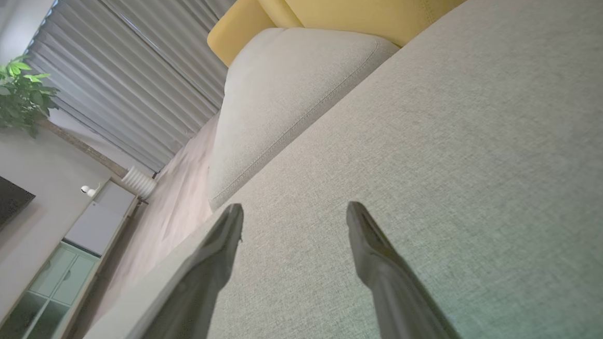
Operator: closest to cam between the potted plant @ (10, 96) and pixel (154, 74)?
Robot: Pretty sure it's the potted plant @ (10, 96).
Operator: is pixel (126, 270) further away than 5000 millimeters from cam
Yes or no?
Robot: no
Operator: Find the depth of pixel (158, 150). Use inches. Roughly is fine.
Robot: Maybe 146 inches.
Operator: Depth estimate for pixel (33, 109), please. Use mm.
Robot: Estimated at 2458 millimeters.
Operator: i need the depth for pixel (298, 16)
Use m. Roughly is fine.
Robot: It's about 1.34 meters away.
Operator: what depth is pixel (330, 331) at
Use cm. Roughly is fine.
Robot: Around 15 centimeters.
